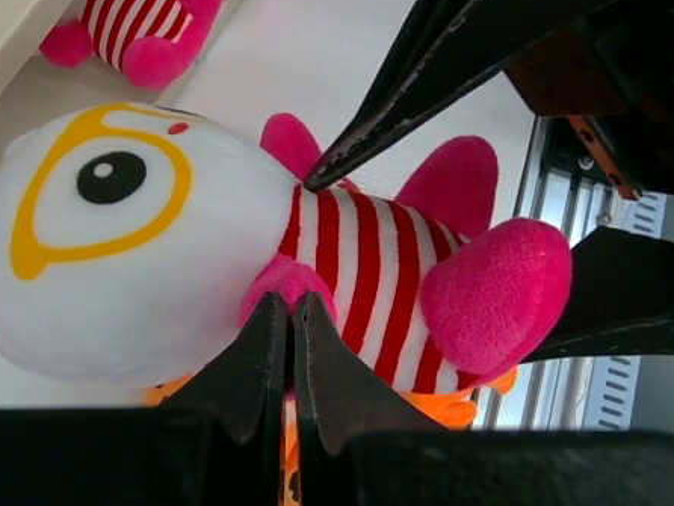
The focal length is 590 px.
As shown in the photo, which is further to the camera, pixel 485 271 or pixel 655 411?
pixel 655 411

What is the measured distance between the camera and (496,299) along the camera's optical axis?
0.16 m

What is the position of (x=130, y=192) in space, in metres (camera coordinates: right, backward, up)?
(-0.058, -0.161, 0.017)

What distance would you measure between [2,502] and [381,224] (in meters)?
0.16

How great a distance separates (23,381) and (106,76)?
0.25 metres

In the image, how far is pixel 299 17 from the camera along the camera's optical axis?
21.17 inches

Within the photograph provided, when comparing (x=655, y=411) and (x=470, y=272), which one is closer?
(x=470, y=272)

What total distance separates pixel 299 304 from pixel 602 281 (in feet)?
0.39

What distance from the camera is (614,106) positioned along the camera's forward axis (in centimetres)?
17.3

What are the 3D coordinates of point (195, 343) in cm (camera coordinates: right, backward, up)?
(-3.9, -16.3, -2.5)

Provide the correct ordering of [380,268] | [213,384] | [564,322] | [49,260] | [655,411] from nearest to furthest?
1. [213,384]
2. [49,260]
3. [380,268]
4. [564,322]
5. [655,411]

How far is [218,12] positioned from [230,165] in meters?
0.33

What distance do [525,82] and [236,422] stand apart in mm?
168

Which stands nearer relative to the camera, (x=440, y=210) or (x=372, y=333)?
(x=372, y=333)

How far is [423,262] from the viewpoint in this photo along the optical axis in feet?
0.58

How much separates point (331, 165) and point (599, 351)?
4.02 inches

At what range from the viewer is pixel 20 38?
262 mm

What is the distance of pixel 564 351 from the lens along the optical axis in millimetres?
195

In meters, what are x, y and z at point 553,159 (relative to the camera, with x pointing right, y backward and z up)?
(0.195, -0.547, 0.085)

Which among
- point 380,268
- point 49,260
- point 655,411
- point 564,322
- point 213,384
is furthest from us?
point 655,411

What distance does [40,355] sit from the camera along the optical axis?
15.5 centimetres

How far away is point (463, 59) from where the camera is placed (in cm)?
15.2

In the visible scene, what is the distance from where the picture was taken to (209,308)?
162 millimetres
